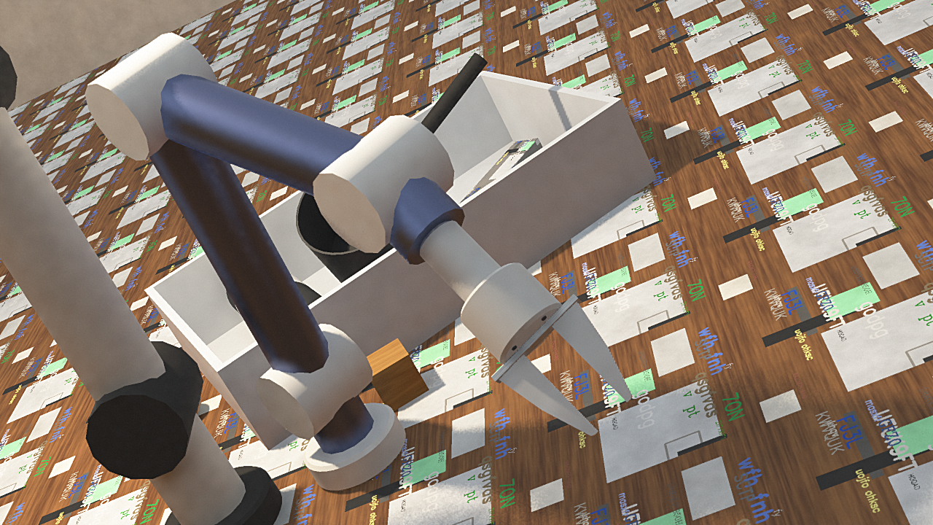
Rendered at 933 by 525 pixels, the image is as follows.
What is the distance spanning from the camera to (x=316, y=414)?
1367mm

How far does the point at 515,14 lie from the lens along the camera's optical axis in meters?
2.644

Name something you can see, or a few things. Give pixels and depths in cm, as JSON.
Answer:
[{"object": "cube", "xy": [396, 375], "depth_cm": 149.9}]

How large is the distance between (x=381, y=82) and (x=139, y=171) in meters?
0.634

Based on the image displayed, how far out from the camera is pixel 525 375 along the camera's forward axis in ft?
3.561

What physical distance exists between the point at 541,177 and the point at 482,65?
19.4 cm

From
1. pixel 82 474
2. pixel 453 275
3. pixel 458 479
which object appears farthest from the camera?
pixel 82 474

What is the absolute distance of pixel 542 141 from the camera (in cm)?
195.0

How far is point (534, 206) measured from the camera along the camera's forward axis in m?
1.648

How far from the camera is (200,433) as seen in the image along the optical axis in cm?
139.2

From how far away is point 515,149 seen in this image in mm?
1908

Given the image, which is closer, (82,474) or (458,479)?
(458,479)

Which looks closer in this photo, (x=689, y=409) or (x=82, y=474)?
(x=689, y=409)

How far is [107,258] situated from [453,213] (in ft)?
4.995

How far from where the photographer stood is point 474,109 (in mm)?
2014

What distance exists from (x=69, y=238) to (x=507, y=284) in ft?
1.522

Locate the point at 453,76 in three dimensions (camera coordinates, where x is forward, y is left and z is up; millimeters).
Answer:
(2481, 25, 346)

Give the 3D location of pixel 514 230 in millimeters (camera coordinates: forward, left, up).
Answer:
(1643, -59, 40)
